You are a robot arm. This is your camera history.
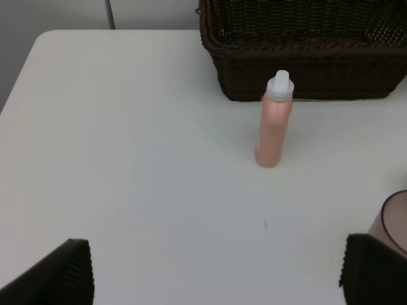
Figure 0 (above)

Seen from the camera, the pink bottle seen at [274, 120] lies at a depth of 16in.
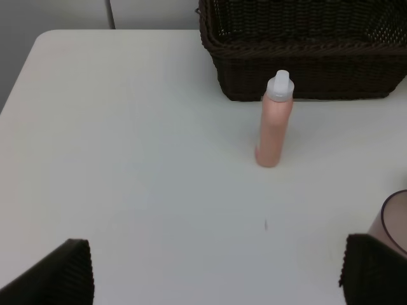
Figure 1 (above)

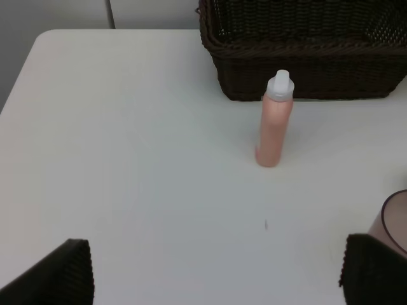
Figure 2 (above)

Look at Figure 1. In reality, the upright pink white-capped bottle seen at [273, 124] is 1in wide.
